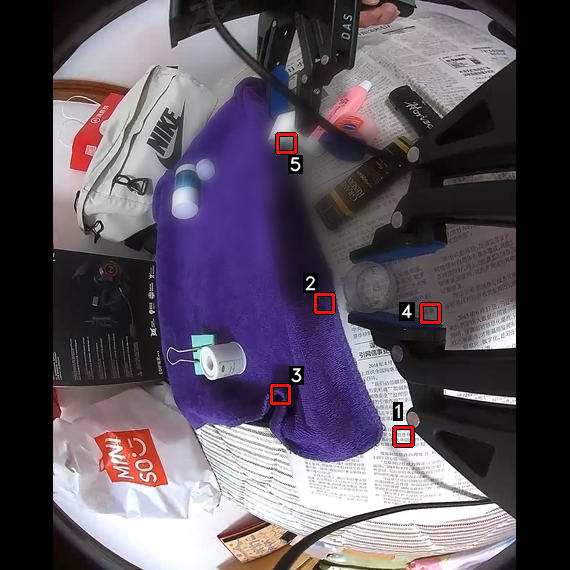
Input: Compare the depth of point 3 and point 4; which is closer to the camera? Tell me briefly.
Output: Point 4 sits closer.
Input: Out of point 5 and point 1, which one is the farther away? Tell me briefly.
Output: Point 5 is deeper.
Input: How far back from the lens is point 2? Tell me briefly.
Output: Roughly 12.6 cm.
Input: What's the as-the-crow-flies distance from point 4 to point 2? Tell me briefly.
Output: Best guess: 6.0 cm.
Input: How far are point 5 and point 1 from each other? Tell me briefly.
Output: About 22.2 cm, straight-line.
